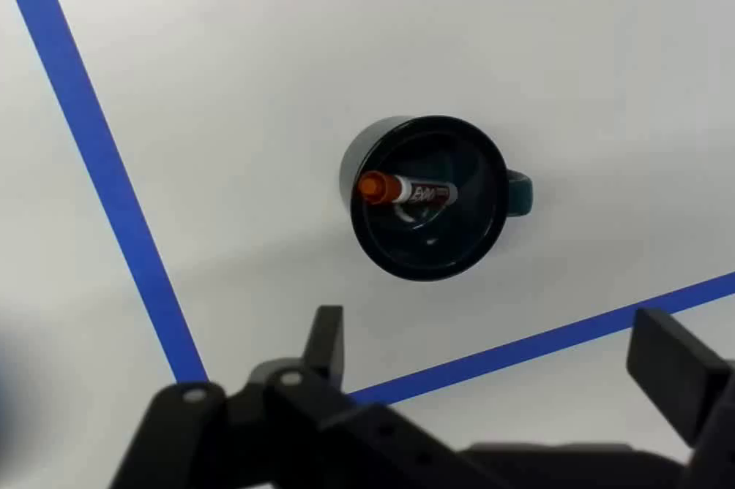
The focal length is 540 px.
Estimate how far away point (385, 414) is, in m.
0.096
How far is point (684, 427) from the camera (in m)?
0.133
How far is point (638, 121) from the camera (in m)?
0.436
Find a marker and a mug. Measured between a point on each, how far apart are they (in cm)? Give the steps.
Marker: at (384, 188), depth ≈ 30.4 cm
Mug: at (424, 240), depth ≈ 39.5 cm
Offset in the image plane ≈ 3.8 cm
Depth offset = 39.5 - 30.4 = 9.1 cm
Straight-line distance = sqrt(offset in the image plane^2 + depth offset^2) = sqrt(3.8^2 + 9.1^2) = 9.9 cm
